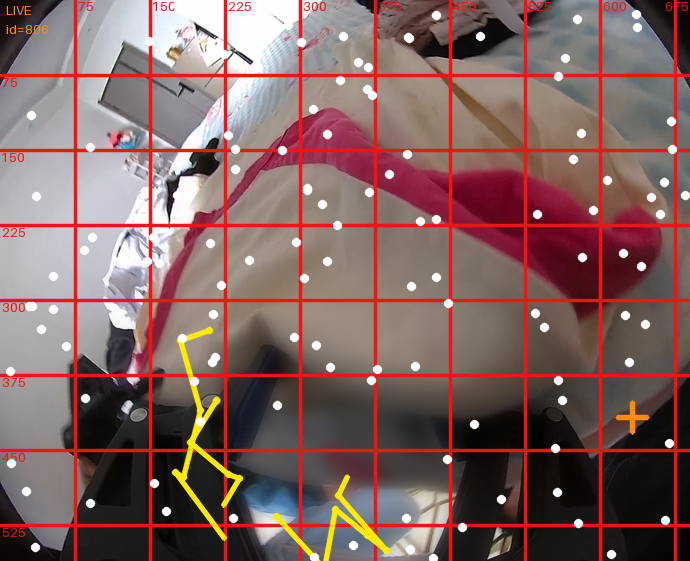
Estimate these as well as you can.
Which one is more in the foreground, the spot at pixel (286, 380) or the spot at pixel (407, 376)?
The spot at pixel (407, 376).
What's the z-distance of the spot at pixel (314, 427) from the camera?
Around 11.3 centimetres.
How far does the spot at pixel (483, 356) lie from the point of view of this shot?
Around 6.3 centimetres.
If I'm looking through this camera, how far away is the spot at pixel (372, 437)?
Around 9.6 centimetres.
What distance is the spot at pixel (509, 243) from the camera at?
Around 6.9 centimetres.
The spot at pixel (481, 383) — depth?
Around 6.1 centimetres.
